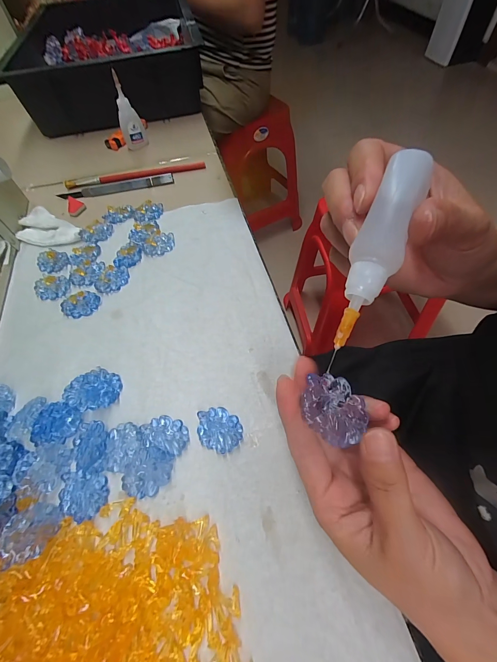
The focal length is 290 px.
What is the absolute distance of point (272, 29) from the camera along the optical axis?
0.827m

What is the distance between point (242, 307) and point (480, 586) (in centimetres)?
23.3

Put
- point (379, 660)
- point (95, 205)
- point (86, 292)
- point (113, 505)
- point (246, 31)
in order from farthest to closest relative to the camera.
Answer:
point (246, 31)
point (95, 205)
point (86, 292)
point (113, 505)
point (379, 660)

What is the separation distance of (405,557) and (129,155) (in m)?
0.547

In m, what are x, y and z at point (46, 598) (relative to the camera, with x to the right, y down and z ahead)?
(-0.117, 0.155, 0.168)

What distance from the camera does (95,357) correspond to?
26.7 cm

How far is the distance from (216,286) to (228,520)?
201mm

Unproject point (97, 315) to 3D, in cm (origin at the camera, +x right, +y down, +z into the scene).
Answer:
(-15.0, -1.6, 29.0)

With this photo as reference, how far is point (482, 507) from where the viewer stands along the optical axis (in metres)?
0.195

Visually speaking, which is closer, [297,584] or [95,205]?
[297,584]

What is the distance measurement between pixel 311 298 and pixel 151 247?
0.920m

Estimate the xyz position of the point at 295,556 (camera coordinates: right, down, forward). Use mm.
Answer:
(29, 142, 183)

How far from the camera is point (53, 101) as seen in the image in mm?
438

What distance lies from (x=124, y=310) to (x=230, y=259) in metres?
0.120

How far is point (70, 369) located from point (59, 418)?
4.9cm

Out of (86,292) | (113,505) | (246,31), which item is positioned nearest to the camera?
(113,505)

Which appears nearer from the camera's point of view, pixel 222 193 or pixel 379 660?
pixel 379 660

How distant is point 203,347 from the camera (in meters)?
0.266

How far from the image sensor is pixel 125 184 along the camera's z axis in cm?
39.6

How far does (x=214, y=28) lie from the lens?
0.742m

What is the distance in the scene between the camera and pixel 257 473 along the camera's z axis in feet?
0.685

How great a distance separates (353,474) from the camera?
16.2 centimetres

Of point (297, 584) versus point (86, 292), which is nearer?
point (297, 584)
